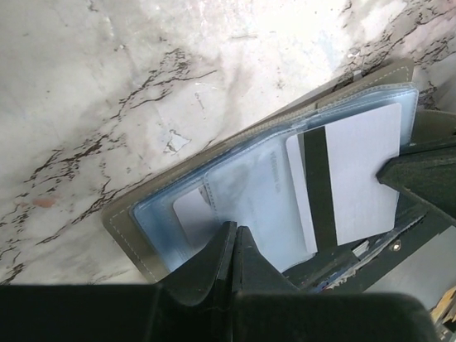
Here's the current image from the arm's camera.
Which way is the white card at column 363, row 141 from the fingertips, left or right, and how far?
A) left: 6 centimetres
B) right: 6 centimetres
B
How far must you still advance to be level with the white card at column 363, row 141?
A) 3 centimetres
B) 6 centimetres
A
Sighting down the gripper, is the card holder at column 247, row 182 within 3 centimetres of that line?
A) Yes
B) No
A
